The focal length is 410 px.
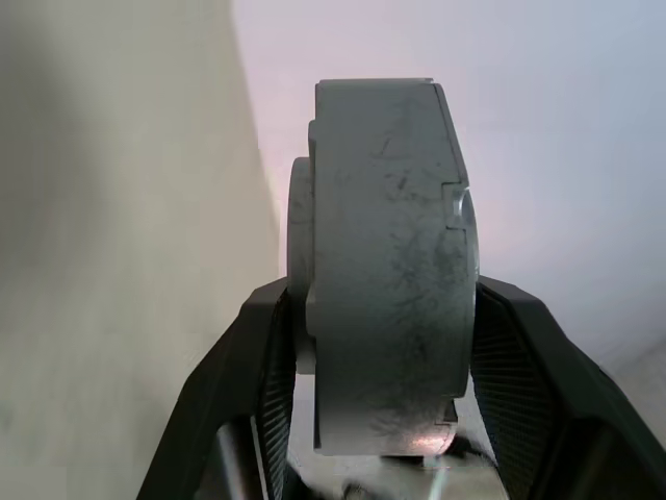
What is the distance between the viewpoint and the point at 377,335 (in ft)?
0.26

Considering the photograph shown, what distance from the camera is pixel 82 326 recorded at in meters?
0.20

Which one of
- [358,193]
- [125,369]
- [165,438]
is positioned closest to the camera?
[165,438]

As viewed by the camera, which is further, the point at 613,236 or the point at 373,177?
the point at 613,236

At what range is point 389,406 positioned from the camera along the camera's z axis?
84mm

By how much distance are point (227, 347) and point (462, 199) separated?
2.07 inches

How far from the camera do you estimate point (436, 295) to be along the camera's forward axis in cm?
7.7

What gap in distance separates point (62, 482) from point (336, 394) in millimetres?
165

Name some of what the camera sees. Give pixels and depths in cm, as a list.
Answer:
- motor housing (385, 271): 7.7 cm

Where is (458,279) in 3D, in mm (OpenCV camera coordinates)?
(24, 5, 77)

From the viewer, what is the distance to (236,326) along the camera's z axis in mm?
74

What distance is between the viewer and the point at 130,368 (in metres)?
0.25

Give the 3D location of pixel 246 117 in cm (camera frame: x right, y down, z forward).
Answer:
(-14.2, -22.6, 69.1)

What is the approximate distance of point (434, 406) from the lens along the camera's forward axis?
0.276 ft

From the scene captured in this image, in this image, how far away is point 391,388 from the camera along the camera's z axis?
0.269 ft

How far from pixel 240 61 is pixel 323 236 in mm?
652

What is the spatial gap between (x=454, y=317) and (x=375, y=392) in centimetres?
2.2
